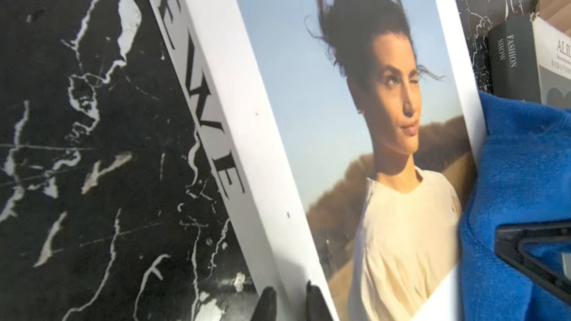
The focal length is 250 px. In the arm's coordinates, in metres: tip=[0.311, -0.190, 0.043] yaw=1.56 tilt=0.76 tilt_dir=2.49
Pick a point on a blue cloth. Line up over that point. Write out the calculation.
Blue cloth: pixel (550, 176)
Where the gripper would land: (293, 300)
Gap right in the picture ≈ 0.154 m
Gap up in the picture ≈ 0.046 m
Picture right, in the arm's axes = (cos(yaw), sin(yaw)) = (cos(1.56), sin(1.56)) = (0.011, 1.000)
Picture up, in the arm's axes = (-sin(yaw), cos(yaw)) = (-1.000, 0.011)
Move = gap right · picture right + gap up · picture up = 0.154 · (0.011, 1.000) + 0.046 · (-1.000, 0.011) = (-0.044, 0.155) m
Goal = tip + move = (0.311, -0.190) + (-0.044, 0.155) = (0.267, -0.035) m
Distance to move = √((-0.044)² + 0.155²) = 0.161 m
Already lined up (within 0.02 m)? 0.161 ≥ 0.02, so no
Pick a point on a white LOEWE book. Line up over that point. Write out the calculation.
White LOEWE book: pixel (313, 32)
Where the gripper would land: (293, 300)
Gap right in the picture ≈ 0.013 m
Gap up in the picture ≈ 0.107 m
Picture right, in the arm's axes = (cos(yaw), sin(yaw)) = (cos(1.56), sin(1.56)) = (0.011, 1.000)
Picture up, in the arm's axes = (-sin(yaw), cos(yaw)) = (-1.000, 0.011)
Move = gap right · picture right + gap up · picture up = 0.013 · (0.011, 1.000) + 0.107 · (-1.000, 0.011) = (-0.107, 0.014) m
Goal = tip + move = (0.311, -0.190) + (-0.107, 0.014) = (0.204, -0.176) m
Distance to move = √((-0.107)² + 0.014²) = 0.108 m
Already lined up (within 0.02 m)? 0.108 ≥ 0.02, so no
